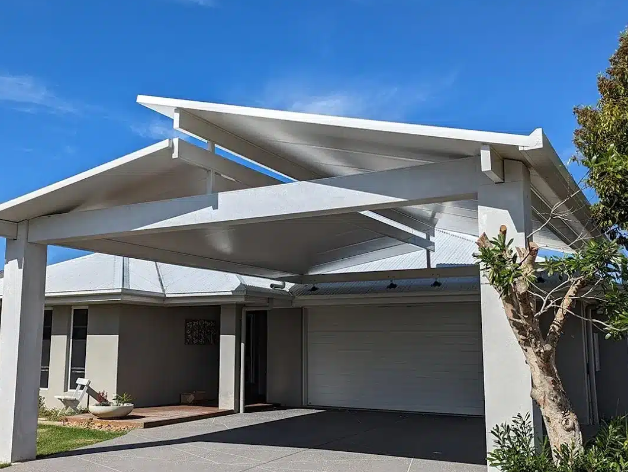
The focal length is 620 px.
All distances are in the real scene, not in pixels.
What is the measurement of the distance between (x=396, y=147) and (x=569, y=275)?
2.30 meters

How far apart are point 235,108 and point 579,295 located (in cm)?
403

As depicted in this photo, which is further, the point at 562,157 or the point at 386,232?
the point at 386,232

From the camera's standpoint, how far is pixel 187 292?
48.6 ft

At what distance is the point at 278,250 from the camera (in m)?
12.2

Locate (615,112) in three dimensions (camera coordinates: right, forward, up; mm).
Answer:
(3483, 7346, 1425)

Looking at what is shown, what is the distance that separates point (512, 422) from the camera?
5.80 m

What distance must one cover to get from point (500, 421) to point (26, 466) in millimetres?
6736

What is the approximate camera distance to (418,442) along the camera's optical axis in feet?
35.9

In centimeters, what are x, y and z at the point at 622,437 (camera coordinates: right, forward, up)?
(261, 529, -171)

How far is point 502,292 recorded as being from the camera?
538 centimetres

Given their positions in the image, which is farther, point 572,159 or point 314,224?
point 314,224

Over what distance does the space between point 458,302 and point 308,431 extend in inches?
192

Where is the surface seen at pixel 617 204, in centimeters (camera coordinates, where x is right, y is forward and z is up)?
(352, 733, 37)

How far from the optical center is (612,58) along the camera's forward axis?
326 inches

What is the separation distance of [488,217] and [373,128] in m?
1.43

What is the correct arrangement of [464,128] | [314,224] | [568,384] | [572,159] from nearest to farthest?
[464,128] → [572,159] → [314,224] → [568,384]

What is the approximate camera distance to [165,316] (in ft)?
52.1

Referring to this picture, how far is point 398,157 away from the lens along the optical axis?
24.7 ft

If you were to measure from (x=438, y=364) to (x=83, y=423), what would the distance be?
8175 millimetres

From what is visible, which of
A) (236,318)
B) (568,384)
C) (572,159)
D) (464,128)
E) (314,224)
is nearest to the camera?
(464,128)

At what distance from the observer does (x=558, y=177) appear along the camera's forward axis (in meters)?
6.52
